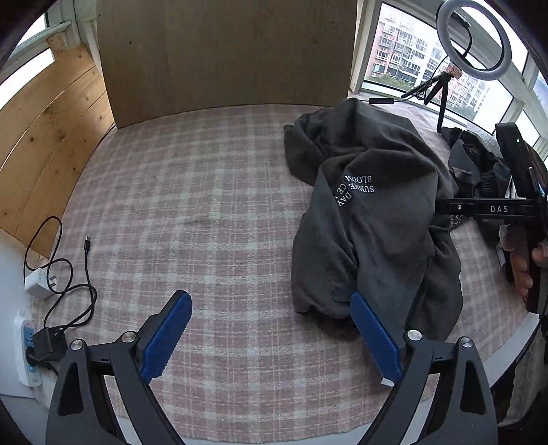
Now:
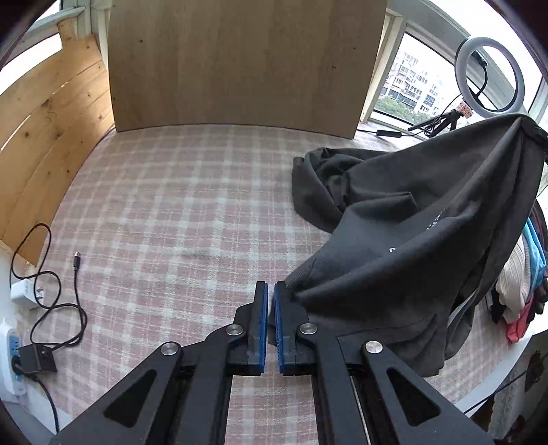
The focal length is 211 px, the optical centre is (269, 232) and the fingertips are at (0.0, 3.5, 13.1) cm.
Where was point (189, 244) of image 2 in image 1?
[191, 212]
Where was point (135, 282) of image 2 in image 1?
[141, 253]
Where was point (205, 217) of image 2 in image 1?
[205, 187]
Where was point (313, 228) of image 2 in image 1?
[309, 187]
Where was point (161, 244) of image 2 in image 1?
[164, 216]
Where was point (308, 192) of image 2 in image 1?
[300, 152]
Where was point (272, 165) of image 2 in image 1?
[266, 136]
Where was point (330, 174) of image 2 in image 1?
[317, 133]
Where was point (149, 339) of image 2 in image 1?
[155, 305]
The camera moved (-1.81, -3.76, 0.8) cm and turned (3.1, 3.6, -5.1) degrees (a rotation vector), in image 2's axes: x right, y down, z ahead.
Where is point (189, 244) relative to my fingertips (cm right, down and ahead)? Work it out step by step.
Same point in image 1: (191, 212)
Lens distortion: too large to triangulate
Depth by eye: about 25.4 cm
Right of the camera: about -10.1 cm
Down from the camera: about 1.6 cm
From the fingertips = (right, down, depth) - fingertips = (-10.1, 1.6, 25.4) - (0.0, 3.5, 13.1) = (-10.1, -1.9, 12.3) cm
Would closing now pinch that exact spot? no
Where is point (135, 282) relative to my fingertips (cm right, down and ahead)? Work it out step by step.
Same point in image 1: (141, 253)
Lens distortion: too large to triangulate
Depth by eye: about 22.0 cm
Right of the camera: about -16.8 cm
Down from the camera: about 6.3 cm
From the fingertips = (right, down, depth) - fingertips = (-16.8, 6.3, 22.0) - (0.0, 3.5, 13.1) = (-16.8, 2.8, 8.9) cm
Would closing now pinch that exact spot? no
